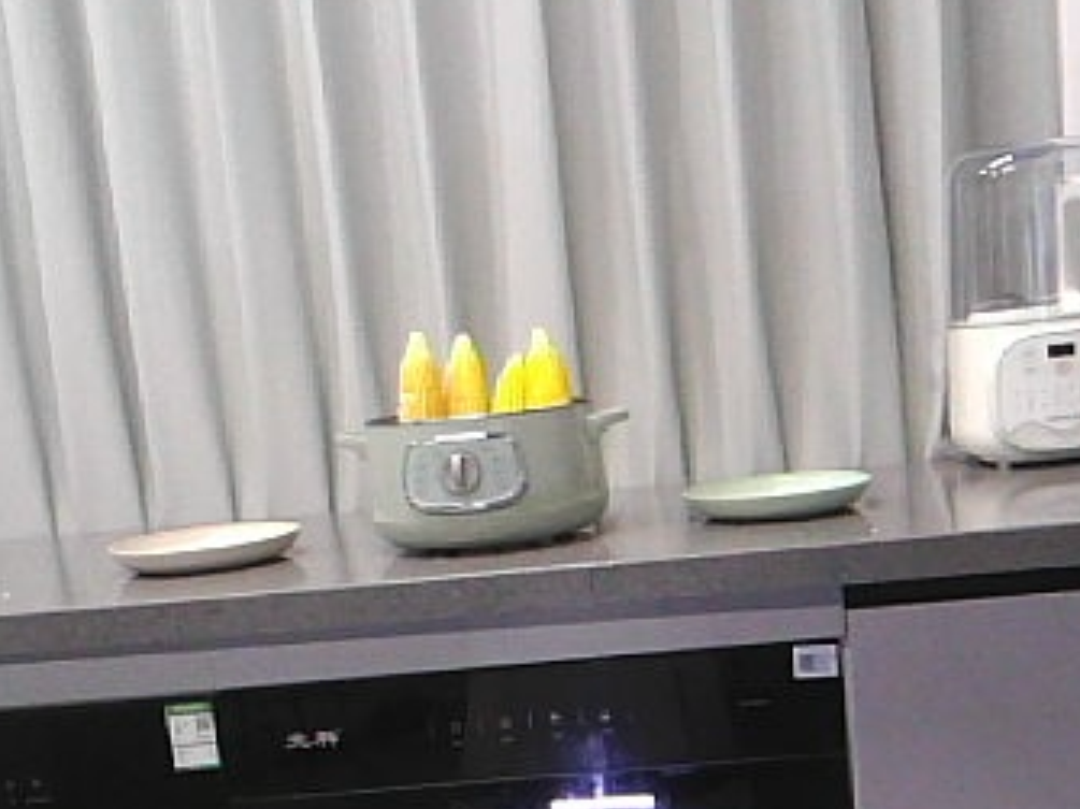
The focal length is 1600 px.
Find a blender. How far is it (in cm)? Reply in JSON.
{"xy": [1036, 304], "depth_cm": 185.0}
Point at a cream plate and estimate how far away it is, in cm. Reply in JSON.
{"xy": [204, 543], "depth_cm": 167.2}
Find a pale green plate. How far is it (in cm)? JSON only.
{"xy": [775, 494], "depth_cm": 170.2}
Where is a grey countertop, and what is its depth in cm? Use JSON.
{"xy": [1039, 501], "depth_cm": 157.1}
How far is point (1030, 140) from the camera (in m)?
1.965
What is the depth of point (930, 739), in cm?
146.2
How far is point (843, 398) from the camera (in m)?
2.027
